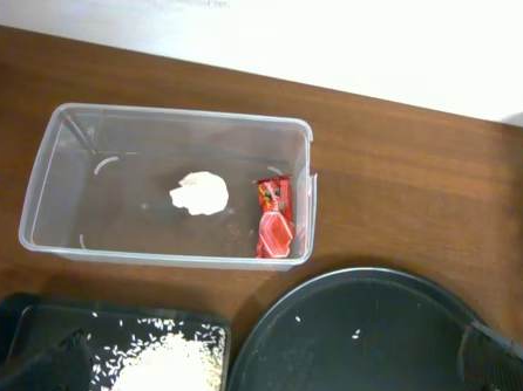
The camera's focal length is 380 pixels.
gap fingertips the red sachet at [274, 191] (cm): 42.7
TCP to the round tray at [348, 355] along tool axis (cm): 27.6
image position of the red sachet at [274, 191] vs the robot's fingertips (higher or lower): higher
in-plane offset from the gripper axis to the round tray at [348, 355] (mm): right by 88; down by 297
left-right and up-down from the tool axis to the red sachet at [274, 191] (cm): left by 0.5; down by 13.1
